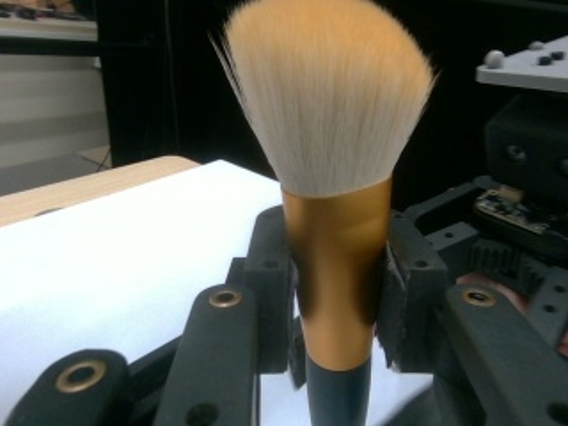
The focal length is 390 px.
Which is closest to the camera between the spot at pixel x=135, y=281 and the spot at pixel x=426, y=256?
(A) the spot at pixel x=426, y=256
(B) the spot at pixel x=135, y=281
A
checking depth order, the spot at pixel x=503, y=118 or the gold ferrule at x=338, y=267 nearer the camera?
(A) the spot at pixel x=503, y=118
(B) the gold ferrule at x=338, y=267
B
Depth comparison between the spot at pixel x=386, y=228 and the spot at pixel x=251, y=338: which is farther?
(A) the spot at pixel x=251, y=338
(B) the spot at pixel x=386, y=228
B
